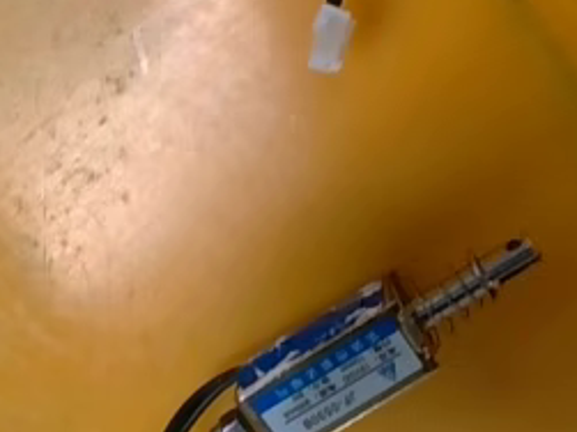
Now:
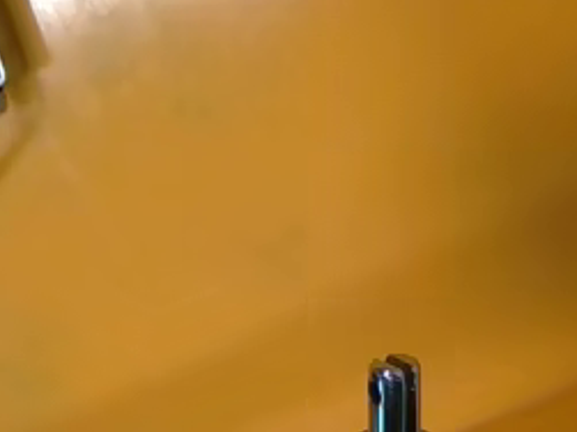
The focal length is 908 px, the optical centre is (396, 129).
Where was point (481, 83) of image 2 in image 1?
out of view
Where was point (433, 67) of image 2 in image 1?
out of view
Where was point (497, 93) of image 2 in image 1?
out of view
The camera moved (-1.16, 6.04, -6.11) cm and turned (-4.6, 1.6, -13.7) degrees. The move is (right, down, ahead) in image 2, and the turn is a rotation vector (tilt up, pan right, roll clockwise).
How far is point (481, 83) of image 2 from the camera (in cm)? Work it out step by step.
In image 1: out of view, so can't triangulate
Estimated depth ≈ 22.9 cm
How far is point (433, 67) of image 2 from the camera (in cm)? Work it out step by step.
In image 1: out of view, so can't triangulate
Estimated depth ≈ 22.8 cm
